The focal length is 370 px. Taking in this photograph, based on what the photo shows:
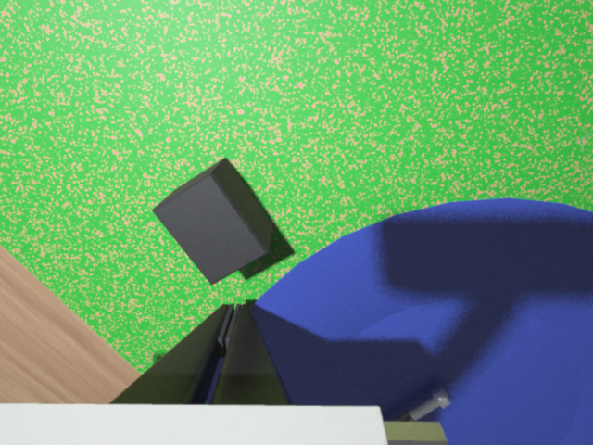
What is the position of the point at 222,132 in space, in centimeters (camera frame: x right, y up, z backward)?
(-2.9, 3.5, -14.3)

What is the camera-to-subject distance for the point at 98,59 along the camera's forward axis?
5.28 inches

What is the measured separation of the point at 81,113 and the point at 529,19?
0.169 m

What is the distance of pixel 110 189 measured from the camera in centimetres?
15.1

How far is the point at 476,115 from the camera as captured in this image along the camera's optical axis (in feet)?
0.465

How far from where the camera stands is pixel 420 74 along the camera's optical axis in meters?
0.136

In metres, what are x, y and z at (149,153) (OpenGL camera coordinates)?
(-0.059, 0.028, -0.146)

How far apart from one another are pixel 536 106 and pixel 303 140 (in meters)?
0.090

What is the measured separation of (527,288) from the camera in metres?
0.160

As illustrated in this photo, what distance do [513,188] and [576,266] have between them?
0.041 meters

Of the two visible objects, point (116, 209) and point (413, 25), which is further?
point (116, 209)

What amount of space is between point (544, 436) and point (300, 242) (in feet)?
0.569

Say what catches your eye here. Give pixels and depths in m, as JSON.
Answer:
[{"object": "block", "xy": [216, 222], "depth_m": 0.126}, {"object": "plate", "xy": [447, 321], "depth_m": 0.171}, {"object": "bolt", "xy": [425, 405], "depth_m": 0.181}]

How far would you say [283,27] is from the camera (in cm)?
13.1

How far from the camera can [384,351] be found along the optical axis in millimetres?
177

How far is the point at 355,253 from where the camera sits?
0.479 ft
